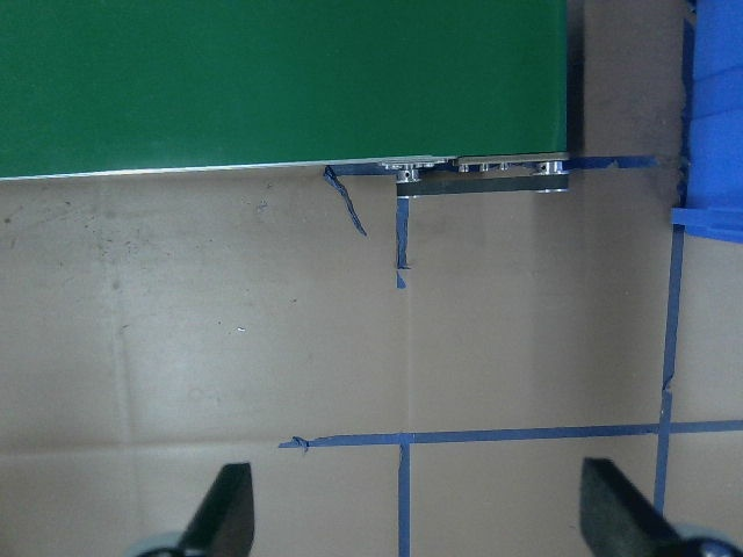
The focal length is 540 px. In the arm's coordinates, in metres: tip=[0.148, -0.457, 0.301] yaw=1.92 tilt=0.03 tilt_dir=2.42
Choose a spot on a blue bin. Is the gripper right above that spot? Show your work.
Blue bin: at (713, 211)
Going straight down, the gripper lands at: (378, 311)
Gap right in the picture ≈ 0.252 m
Gap up in the picture ≈ 0.078 m
Picture right, in the arm's axes = (cos(yaw), sin(yaw)) = (cos(1.92), sin(1.92)) = (-0.342, 0.940)
Picture up, in the arm's axes = (-sin(yaw), cos(yaw)) = (-0.940, -0.342)
Move = gap right × picture right + gap up × picture up = 0.252 × (-0.342, 0.940) + 0.078 × (-0.940, -0.342) = (-0.160, 0.210) m
Target = tip + move = (0.148, -0.457) + (-0.160, 0.210) = (-0.012, -0.247) m
Length of the move = √((-0.160)² + 0.210²) = 0.264 m
Lined up (within 0.02 m)? 0.264 ≥ 0.02, so no
